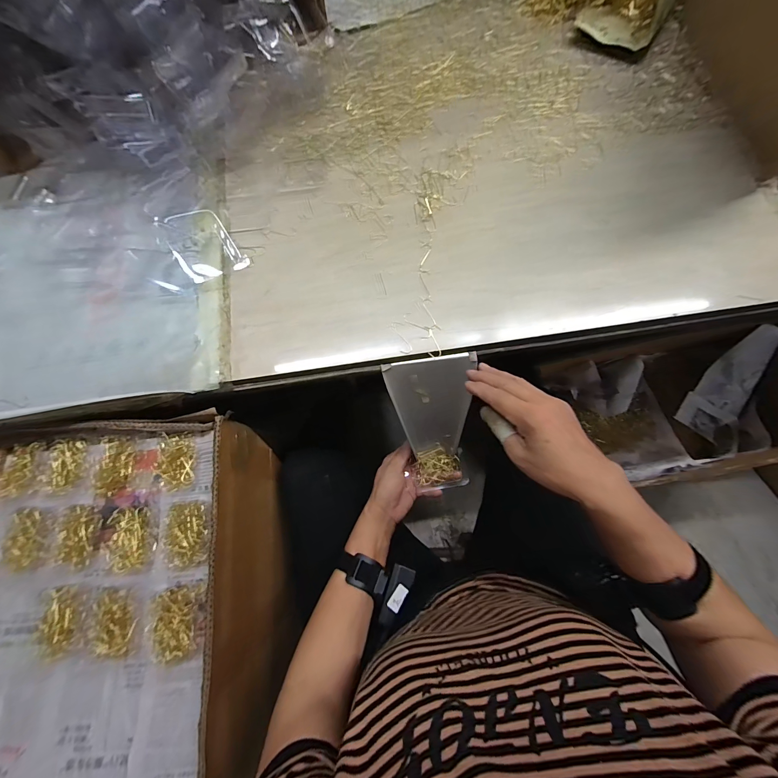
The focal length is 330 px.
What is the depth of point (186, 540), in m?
0.367
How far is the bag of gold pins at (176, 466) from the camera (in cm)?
40.0
